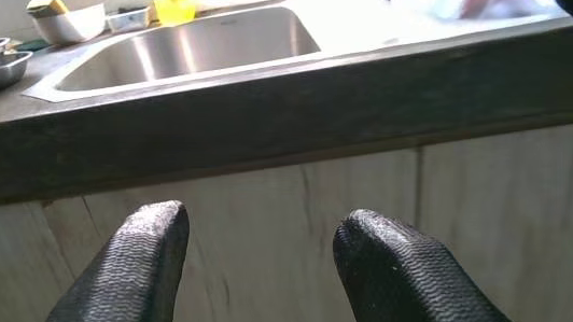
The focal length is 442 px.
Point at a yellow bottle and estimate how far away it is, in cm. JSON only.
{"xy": [172, 4], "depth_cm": 80.8}
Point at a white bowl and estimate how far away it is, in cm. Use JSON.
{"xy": [69, 24], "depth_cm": 78.2}
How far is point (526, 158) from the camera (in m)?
0.411
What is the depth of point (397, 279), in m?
0.072
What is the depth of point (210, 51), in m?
0.842
